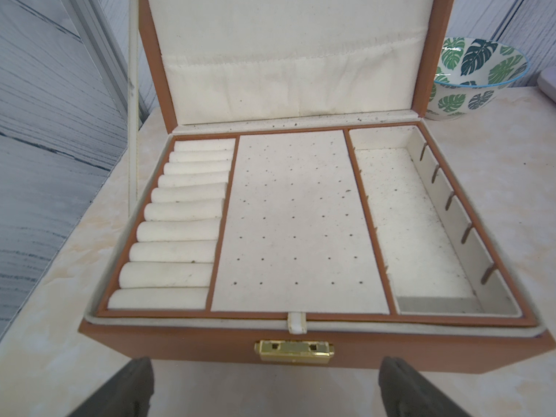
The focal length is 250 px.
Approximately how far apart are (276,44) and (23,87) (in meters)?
0.266

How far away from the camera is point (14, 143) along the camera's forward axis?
231 mm

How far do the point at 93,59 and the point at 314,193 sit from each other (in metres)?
0.338

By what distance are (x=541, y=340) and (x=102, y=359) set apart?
0.800 feet

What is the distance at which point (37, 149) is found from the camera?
251mm

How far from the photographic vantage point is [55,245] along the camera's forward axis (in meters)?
0.262

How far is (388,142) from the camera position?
0.223 meters

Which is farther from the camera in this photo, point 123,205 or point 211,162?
point 123,205

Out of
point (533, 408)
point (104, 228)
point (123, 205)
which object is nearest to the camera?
point (533, 408)

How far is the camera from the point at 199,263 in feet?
0.487

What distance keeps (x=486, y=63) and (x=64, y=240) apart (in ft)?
1.812

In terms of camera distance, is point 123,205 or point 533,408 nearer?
point 533,408

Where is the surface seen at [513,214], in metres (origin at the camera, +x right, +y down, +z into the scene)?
(0.200, 0.005, 0.227)

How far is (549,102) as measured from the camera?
1.122ft

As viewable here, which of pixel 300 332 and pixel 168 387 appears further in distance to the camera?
pixel 168 387

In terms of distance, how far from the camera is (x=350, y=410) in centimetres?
14.0

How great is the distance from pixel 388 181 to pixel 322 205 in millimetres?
62

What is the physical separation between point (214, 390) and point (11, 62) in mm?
347

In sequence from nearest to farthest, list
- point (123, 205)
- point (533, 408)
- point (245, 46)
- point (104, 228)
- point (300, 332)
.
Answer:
point (300, 332)
point (533, 408)
point (245, 46)
point (104, 228)
point (123, 205)

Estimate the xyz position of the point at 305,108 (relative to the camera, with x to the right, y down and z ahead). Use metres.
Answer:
(0.024, -0.084, 0.233)

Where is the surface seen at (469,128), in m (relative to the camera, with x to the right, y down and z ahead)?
(0.221, -0.086, 0.313)

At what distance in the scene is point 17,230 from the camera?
0.222m

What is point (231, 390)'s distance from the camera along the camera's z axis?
5.71 inches
